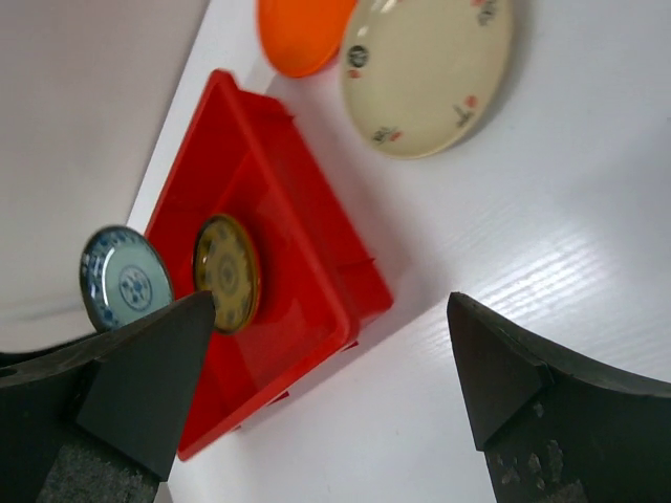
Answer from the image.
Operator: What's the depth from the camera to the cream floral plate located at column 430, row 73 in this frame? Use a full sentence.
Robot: The estimated depth of the cream floral plate located at column 430, row 73 from the camera is 12.3 in.
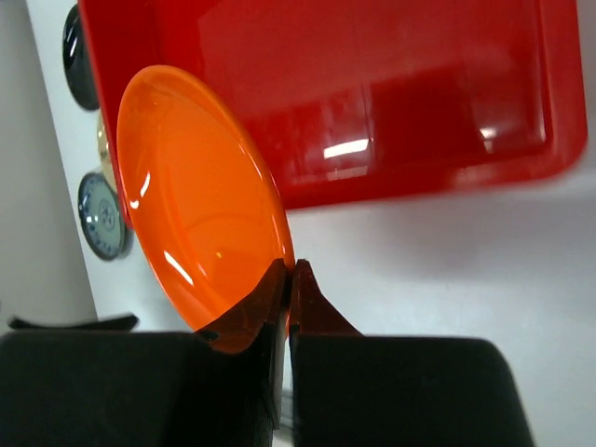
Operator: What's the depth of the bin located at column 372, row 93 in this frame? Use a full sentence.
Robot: The estimated depth of the bin located at column 372, row 93 from the camera is 11.6 in.
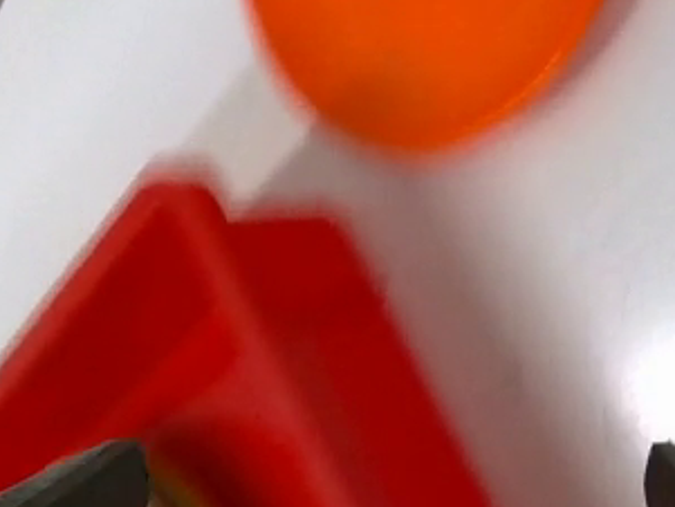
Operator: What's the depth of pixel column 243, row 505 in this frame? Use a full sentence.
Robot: The estimated depth of pixel column 243, row 505 from the camera is 16.0 in.
